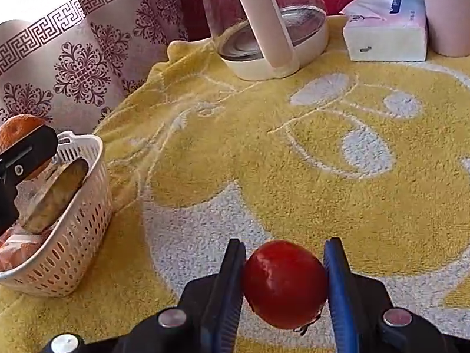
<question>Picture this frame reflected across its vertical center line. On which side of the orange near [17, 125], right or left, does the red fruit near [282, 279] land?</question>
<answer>left</answer>
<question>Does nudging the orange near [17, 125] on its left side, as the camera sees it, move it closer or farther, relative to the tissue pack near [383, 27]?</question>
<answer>closer</answer>
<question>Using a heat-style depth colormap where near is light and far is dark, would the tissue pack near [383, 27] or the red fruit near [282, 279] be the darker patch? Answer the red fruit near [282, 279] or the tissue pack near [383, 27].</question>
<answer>the tissue pack</answer>
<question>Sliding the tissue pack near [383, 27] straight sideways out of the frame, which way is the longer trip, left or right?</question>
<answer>left</answer>
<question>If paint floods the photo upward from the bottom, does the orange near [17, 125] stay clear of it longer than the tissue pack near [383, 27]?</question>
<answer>no</answer>
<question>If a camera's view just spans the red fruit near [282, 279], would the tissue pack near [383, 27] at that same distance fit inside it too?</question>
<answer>no</answer>
